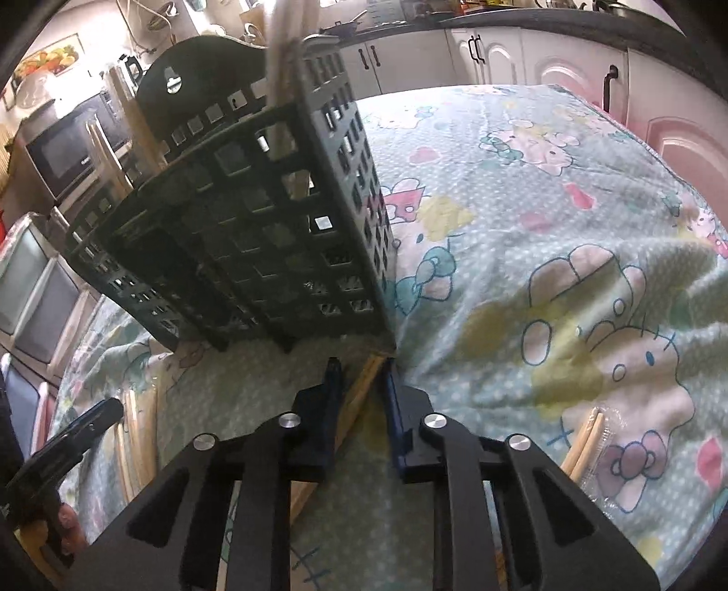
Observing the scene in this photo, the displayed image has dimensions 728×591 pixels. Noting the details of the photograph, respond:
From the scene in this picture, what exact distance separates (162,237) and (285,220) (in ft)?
0.18

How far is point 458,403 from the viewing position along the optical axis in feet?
0.33

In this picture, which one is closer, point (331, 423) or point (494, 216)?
point (331, 423)

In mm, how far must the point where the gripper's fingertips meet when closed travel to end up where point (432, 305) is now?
47

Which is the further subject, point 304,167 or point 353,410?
point 353,410

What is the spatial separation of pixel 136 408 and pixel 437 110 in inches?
17.75

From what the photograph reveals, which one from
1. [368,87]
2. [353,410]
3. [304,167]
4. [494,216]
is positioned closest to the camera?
[304,167]

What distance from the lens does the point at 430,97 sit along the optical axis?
34.1 cm

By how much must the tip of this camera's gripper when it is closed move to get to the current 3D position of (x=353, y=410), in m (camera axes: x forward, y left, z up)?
(-0.018, 0.004, -0.010)

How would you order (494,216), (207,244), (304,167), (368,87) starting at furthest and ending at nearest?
(368,87) > (494,216) > (207,244) > (304,167)

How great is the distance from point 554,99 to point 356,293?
463mm

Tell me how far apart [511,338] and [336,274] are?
79 mm

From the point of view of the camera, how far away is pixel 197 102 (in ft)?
0.33

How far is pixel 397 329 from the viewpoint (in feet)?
0.42

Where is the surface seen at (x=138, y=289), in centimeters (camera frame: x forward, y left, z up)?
(12.0, 12.5, 0.5)

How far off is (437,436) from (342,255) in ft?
0.21

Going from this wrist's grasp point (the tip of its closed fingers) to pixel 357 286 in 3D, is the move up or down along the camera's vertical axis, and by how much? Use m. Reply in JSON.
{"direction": "up", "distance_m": 0.041}

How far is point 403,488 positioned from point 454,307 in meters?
0.08

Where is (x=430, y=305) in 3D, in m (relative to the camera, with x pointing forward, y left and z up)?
(0.130, -0.032, -0.003)

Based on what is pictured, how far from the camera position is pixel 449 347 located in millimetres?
114

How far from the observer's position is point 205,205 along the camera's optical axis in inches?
2.91

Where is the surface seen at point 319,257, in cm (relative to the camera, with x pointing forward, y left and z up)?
(9.2, 1.4, 1.4)

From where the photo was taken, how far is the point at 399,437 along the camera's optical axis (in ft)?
0.24

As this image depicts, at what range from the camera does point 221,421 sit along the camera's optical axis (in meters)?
0.13

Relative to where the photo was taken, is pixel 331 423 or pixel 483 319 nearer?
pixel 331 423

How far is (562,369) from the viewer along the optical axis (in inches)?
3.64

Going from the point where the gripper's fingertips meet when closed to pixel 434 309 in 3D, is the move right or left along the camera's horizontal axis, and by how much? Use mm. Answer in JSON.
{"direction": "right", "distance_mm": 33}
